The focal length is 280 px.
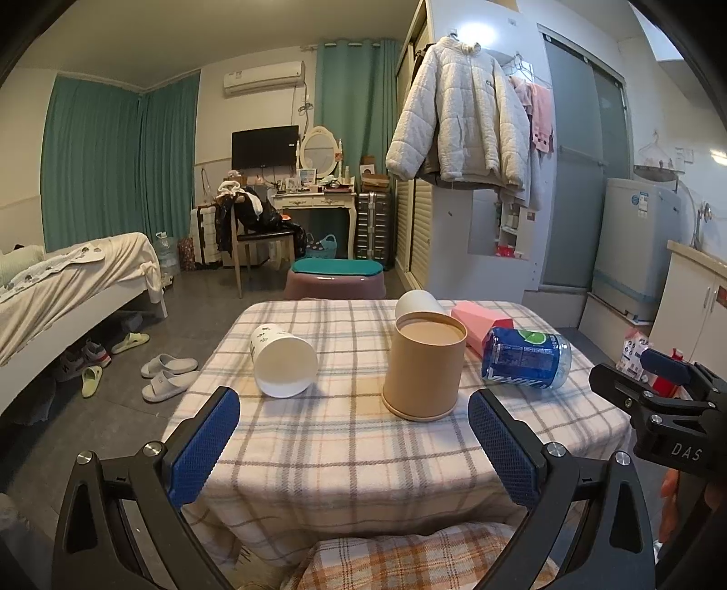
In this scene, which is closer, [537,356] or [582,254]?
[537,356]

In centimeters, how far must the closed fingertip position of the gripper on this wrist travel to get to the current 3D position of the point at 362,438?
14.2

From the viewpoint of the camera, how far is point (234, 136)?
2.346m

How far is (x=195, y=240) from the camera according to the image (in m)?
2.493

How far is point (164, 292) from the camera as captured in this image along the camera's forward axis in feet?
6.641

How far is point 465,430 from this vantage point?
0.246 m

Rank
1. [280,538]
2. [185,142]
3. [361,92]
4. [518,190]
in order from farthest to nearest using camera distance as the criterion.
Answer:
[185,142], [361,92], [518,190], [280,538]

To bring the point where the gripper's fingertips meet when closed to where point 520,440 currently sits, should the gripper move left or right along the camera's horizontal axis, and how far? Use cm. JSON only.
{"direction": "right", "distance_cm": 5.1}

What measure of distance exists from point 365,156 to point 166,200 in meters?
2.441

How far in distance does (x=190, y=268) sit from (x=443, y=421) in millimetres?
3055

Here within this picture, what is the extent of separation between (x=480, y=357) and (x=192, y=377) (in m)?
1.105

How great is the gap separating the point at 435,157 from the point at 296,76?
2.200 m

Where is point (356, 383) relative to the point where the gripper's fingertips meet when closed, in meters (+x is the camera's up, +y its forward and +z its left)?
(-0.051, 0.191, -0.003)

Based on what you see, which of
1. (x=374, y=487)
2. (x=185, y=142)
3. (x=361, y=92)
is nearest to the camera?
(x=374, y=487)

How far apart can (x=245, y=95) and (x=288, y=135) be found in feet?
2.567

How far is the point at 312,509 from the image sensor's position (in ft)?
0.636

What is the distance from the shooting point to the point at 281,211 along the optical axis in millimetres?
2546

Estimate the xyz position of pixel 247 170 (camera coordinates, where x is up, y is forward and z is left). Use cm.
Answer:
(147.6, 252.7, 111.1)

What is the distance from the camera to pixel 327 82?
2.136 m

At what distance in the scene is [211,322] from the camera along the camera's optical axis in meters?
1.569

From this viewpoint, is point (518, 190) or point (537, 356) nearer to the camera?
point (537, 356)

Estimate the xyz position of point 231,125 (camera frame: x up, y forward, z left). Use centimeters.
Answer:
(201.6, 233.3, 131.5)

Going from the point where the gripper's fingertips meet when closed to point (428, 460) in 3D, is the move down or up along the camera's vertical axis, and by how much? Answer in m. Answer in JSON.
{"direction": "down", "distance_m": 0.098}

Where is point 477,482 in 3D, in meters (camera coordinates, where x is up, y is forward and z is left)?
(-0.151, 0.195, -0.109)

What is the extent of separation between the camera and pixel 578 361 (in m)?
0.337

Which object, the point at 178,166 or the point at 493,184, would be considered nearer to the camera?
the point at 493,184

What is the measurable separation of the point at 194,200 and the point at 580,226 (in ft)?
11.977
